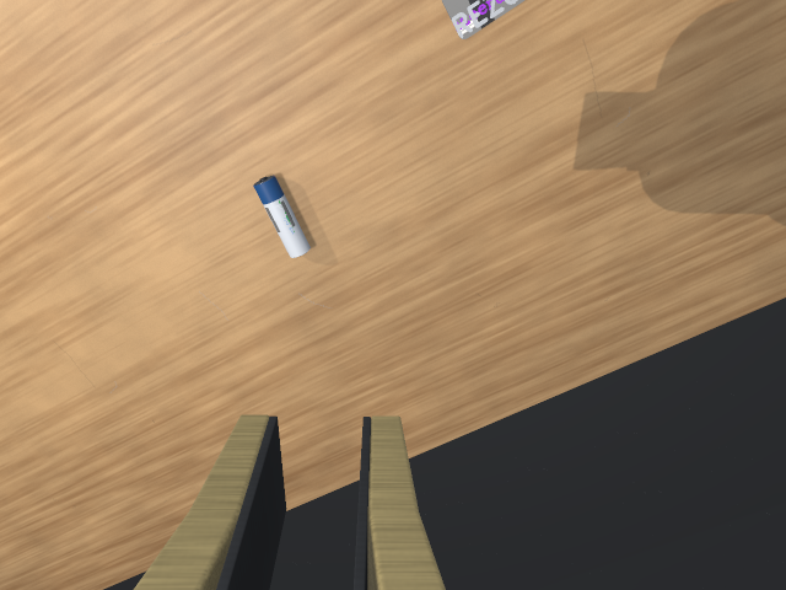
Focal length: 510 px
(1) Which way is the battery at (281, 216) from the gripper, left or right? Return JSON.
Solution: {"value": "left"}
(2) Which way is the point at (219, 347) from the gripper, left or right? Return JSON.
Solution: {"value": "left"}
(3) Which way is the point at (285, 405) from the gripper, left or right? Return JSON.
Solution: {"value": "left"}
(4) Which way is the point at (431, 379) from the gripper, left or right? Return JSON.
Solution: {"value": "right"}
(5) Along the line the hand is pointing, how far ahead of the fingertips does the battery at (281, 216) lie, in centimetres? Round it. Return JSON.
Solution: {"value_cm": 23}
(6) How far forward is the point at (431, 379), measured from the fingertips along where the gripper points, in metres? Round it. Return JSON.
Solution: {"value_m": 0.24}
